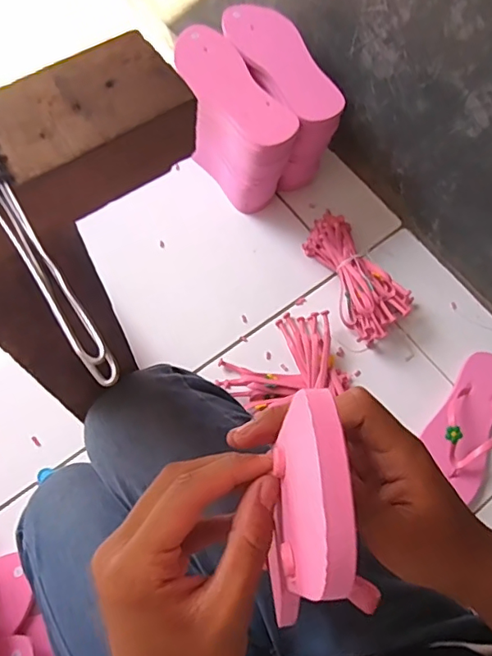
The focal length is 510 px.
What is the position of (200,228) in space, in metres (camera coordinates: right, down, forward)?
(-0.077, -0.168, 0.863)

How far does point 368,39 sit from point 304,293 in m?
0.370

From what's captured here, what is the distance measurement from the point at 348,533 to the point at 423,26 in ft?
2.203

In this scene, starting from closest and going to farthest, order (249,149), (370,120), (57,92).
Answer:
(57,92) → (249,149) → (370,120)

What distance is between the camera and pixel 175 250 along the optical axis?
33.29 inches

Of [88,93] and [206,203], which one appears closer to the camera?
[88,93]

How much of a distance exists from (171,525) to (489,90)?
0.621 metres

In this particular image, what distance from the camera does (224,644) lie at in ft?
0.713

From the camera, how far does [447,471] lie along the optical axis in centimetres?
69.0

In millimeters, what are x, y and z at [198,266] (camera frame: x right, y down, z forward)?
(-78, -101, 836)

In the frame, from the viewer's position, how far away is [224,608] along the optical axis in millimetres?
221

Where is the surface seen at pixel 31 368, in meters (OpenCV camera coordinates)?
(-0.150, 0.028, 0.359)

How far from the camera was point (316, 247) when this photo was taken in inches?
31.87

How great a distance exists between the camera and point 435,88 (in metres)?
0.669

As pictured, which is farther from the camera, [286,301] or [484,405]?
[286,301]

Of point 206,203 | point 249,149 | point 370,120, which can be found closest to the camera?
point 249,149

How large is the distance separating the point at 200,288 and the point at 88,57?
58.4cm

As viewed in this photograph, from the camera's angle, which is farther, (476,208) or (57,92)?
(476,208)

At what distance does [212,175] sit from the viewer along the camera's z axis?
873mm

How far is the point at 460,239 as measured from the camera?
78.3 cm

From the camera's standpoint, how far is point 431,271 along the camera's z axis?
84.2cm

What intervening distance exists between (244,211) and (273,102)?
0.648ft

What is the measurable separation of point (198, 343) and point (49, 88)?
0.567 metres
